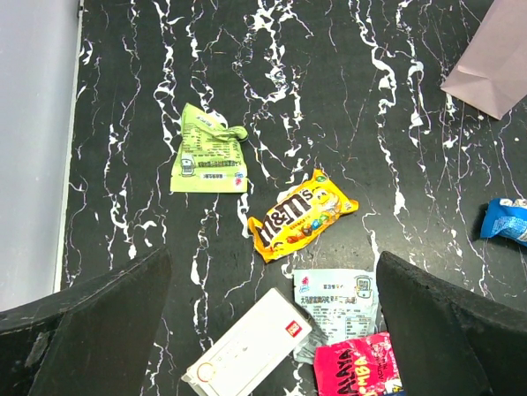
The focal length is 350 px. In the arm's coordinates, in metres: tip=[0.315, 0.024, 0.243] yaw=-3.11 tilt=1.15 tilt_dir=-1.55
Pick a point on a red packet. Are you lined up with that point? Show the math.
Red packet: pixel (356, 370)
Spot straight below the gripper: (271, 288)
Offset right in the image ~ 0.082 m
Offset up in the image ~ -0.077 m
Image right, in the arm's axes = (cos(yaw), sin(yaw)) = (cos(-3.11), sin(-3.11)) = (-1.000, -0.032)
Image up, in the arm's axes = (-sin(yaw), cos(yaw)) = (0.032, -1.000)
Move = offset right * image right + offset up * image up = 0.082 * (-1.000, -0.032) + (-0.077) * (0.032, -1.000) = (-0.084, 0.074) m
Goal = tip + move = (0.315, 0.024) + (-0.084, 0.074) = (0.231, 0.098) m
Length of the move = sqrt((-0.084)**2 + 0.074**2) = 0.112 m
Lined up (within 0.02 m)? 0.112 >= 0.02, so no
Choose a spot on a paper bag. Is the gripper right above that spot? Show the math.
Paper bag: pixel (516, 48)
Spot straight below the gripper: (271, 288)
Offset right in the image ~ 0.241 m
Offset up in the image ~ 0.227 m
Image right, in the arm's axes = (cos(yaw), sin(yaw)) = (cos(-3.11), sin(-3.11)) = (-1.000, -0.032)
Image up, in the arm's axes = (-sin(yaw), cos(yaw)) = (0.032, -1.000)
Move = offset right * image right + offset up * image up = 0.241 * (-1.000, -0.032) + 0.227 * (0.032, -1.000) = (-0.234, -0.235) m
Goal = tip + move = (0.315, 0.024) + (-0.234, -0.235) = (0.081, -0.211) m
Length of the move = sqrt((-0.234)**2 + (-0.235)**2) = 0.332 m
Lined up (within 0.02 m)? 0.332 >= 0.02, so no
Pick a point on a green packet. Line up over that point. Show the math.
Green packet: pixel (208, 165)
Spot straight below the gripper: (271, 288)
Offset right in the image ~ -0.073 m
Offset up in the image ~ 0.138 m
Image right, in the arm's axes = (cos(yaw), sin(yaw)) = (cos(-3.11), sin(-3.11)) = (-1.000, -0.032)
Image up, in the arm's axes = (-sin(yaw), cos(yaw)) = (0.032, -1.000)
Move = offset right * image right + offset up * image up = -0.073 * (-1.000, -0.032) + 0.138 * (0.032, -1.000) = (0.077, -0.136) m
Goal = tip + move = (0.315, 0.024) + (0.077, -0.136) = (0.392, -0.112) m
Length of the move = sqrt(0.077**2 + (-0.136)**2) = 0.156 m
Lined up before moving (within 0.02 m)? 0.156 >= 0.02, so no
